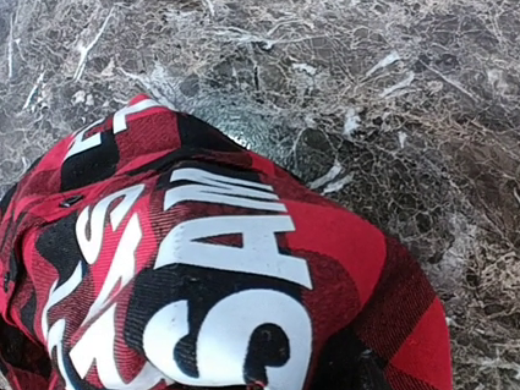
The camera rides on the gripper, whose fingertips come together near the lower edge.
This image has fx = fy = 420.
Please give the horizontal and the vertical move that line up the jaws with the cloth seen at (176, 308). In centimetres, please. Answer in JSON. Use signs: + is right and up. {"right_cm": -2.4, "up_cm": 2.8}
